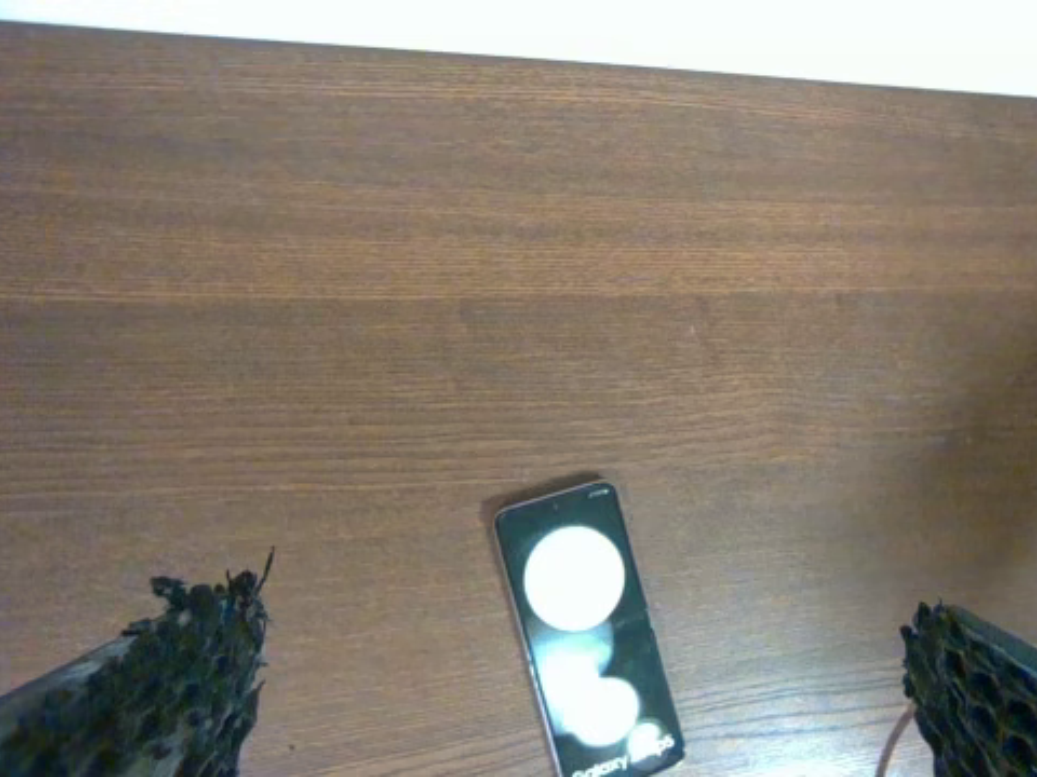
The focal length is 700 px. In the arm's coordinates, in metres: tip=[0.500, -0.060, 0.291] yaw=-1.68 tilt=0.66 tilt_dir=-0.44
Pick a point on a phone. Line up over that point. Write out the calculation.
Phone: pixel (601, 683)
Where the gripper would land: (463, 534)
Error right in the picture ≈ 0.077 m
Error up in the picture ≈ -0.081 m
Picture right, in the arm's axes = (cos(yaw), sin(yaw)) = (cos(-1.68), sin(-1.68)) = (-0.109, -0.994)
Picture up, in the arm's axes = (-sin(yaw), cos(yaw)) = (0.994, -0.109)
Move = error right * picture right + error up * picture up = 0.077 * (-0.109, -0.994) + (-0.081) * (0.994, -0.109) = (-0.089, -0.068) m
New position = tip + move = (0.500, -0.060) + (-0.089, -0.068) = (0.411, -0.128) m
Distance to move = sqrt((-0.089)^2 + (-0.068)^2) = 0.112 m
Lined up to begin with (within 0.02 m)? 0.112 >= 0.02, so no
